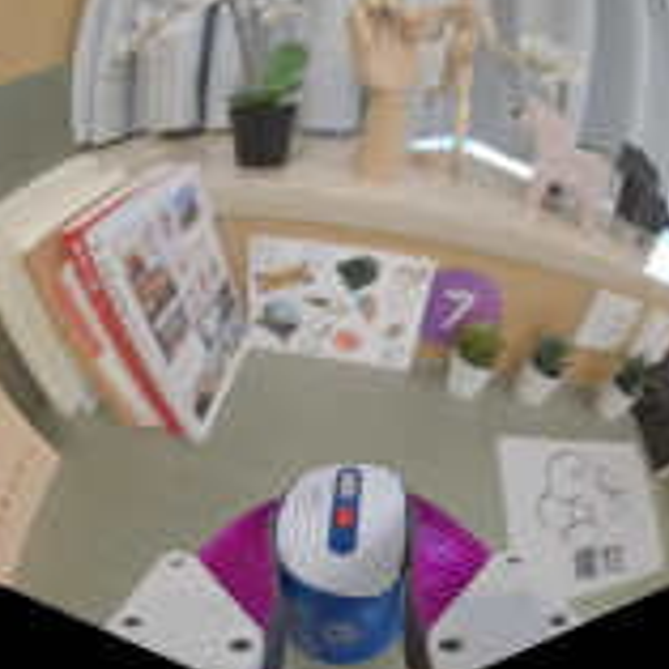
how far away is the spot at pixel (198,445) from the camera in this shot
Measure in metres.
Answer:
From the viewpoint of this photo, the spot at pixel (198,445) is 0.366 metres away.
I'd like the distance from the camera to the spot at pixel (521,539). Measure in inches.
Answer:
The range from the camera to the spot at pixel (521,539) is 12.0 inches.
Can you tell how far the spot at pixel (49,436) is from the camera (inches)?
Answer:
Relative to the camera, the spot at pixel (49,436) sits at a depth of 13.3 inches.
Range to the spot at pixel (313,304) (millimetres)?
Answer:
The camera sees the spot at pixel (313,304) at a depth of 443 millimetres.
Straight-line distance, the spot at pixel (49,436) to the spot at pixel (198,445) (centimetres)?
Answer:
The actual distance between the spot at pixel (49,436) and the spot at pixel (198,445) is close to 20.5 centimetres.
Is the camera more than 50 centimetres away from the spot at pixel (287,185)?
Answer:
No.
